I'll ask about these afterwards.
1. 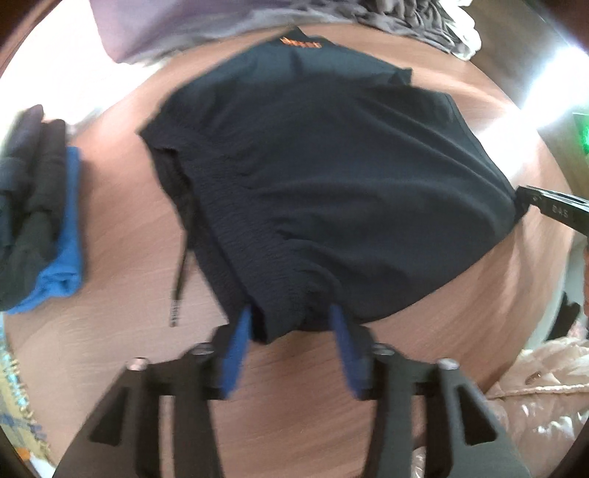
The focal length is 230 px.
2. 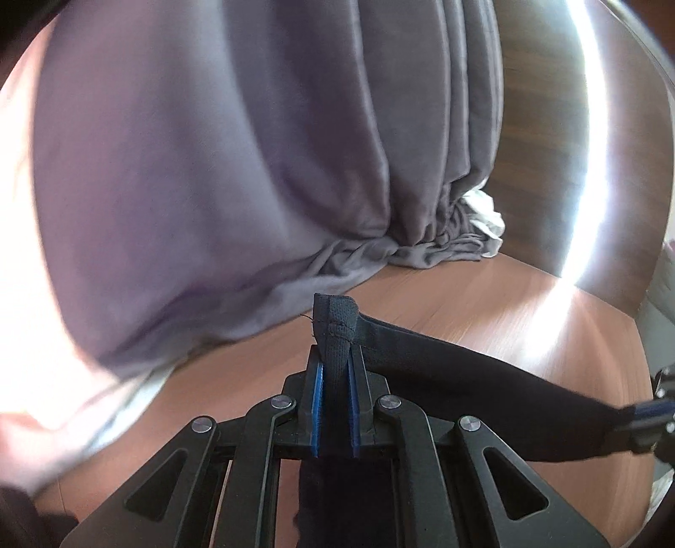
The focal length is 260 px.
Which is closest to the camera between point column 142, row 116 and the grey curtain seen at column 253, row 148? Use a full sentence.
From the camera's viewpoint, the closer of point column 142, row 116 and the grey curtain seen at column 253, row 148 is point column 142, row 116.
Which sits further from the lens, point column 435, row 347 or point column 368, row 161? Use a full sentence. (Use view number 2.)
Seen from the camera, of point column 368, row 161 and point column 435, row 347 the further one is point column 368, row 161.
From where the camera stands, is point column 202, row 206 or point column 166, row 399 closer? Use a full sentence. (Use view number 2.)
When point column 202, row 206 and point column 166, row 399 are compared by distance to the camera, the closer is point column 202, row 206.
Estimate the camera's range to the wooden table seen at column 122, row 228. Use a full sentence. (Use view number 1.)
Relative to the camera, the wooden table seen at column 122, row 228 sits at a depth of 15.4 cm.
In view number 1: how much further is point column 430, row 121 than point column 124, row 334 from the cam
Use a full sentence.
Compared with point column 124, row 334, point column 430, row 121 is farther from the lens by 4.5 cm.
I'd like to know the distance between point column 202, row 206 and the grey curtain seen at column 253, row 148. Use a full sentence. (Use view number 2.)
distance from point column 202, row 206 to the grey curtain seen at column 253, row 148 is roughly 7.7 cm
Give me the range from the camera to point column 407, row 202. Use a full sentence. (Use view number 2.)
In camera coordinates, point column 407, row 202 has a depth of 38.7 cm.
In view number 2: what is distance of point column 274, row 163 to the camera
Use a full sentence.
Point column 274, row 163 sits 27.3 cm from the camera.
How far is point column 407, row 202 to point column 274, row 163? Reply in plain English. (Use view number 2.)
Straight-line distance, point column 407, row 202 to point column 274, row 163: 21.8 cm.
